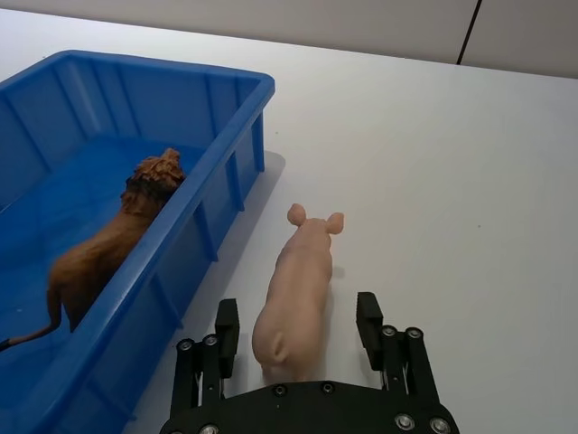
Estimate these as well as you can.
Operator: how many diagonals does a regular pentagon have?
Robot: a regular pentagon has five diagonals.
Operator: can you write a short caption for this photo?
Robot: a robot gripper reaches toward a toy animal on a white surface next to a blue bin.
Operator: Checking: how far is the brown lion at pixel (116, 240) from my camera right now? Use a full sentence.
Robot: As far as I can tell, the brown lion at pixel (116, 240) is 16.9 centimetres from the camera.
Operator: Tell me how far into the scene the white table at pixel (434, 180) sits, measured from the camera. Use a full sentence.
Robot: The scene depth at the white table at pixel (434, 180) is 28.7 centimetres.
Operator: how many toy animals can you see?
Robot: there are two toy animals.
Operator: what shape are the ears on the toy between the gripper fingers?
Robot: they're small and rounded.
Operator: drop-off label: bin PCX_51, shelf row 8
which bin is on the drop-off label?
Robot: bin PCX_51
